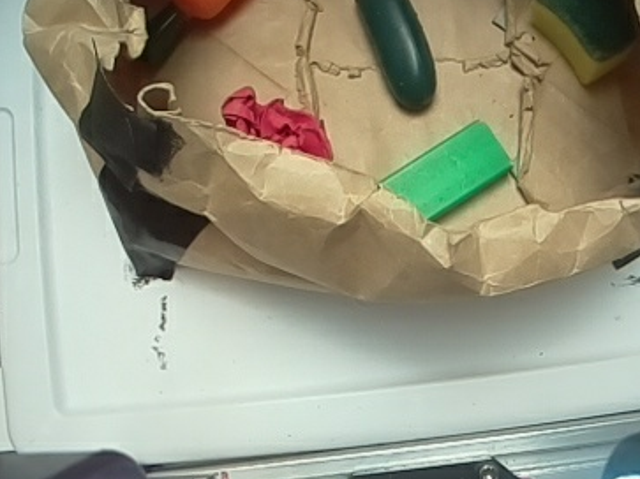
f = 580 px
How far does the camera sit from the spot at pixel (584, 289), in centimetres? Leave out the unit. Answer: 28.0
In terms of distance from the camera, by what margin does the spot at pixel (300, 330) exceed the spot at pixel (90, 46), in centimetres? Leave out the unit. Answer: 8.0
Straight-line distance, the spot at pixel (628, 152) to the spot at pixel (244, 331), in centimetres? Leave out the unit. Answer: 21.5
